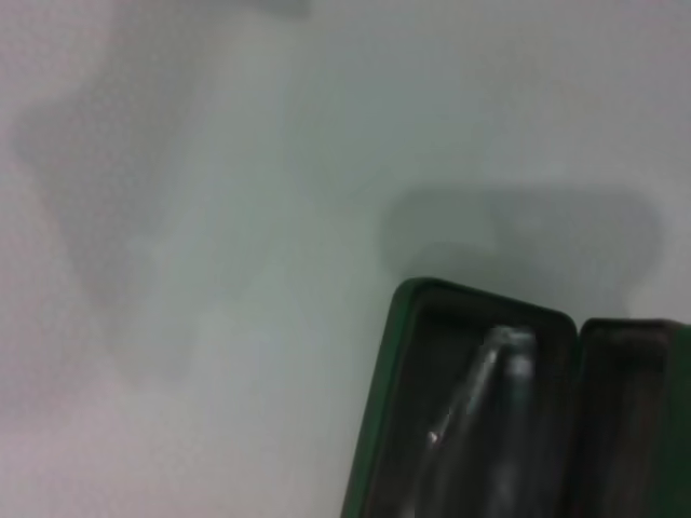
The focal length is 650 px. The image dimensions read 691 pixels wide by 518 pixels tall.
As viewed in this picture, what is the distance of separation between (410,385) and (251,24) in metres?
0.130

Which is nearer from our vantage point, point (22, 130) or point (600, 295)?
point (22, 130)

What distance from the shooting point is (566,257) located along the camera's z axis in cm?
24.9

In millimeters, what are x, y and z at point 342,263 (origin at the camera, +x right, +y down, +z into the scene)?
(-3, 1, 224)

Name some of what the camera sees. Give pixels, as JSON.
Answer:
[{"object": "glasses", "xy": [482, 400]}]

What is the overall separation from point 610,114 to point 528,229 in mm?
57

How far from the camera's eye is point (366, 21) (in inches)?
8.97

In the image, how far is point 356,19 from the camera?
8.93 inches

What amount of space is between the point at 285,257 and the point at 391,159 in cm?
5.1

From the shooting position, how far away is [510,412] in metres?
0.227

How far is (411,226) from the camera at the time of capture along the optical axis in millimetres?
231

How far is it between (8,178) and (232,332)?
3.19 inches

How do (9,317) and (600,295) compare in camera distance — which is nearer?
(9,317)

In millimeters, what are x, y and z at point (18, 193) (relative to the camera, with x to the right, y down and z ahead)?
(-99, -20, 196)

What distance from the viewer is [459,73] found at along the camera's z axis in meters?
0.237

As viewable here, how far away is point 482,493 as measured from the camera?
0.733 feet

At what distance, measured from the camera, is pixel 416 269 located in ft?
0.759
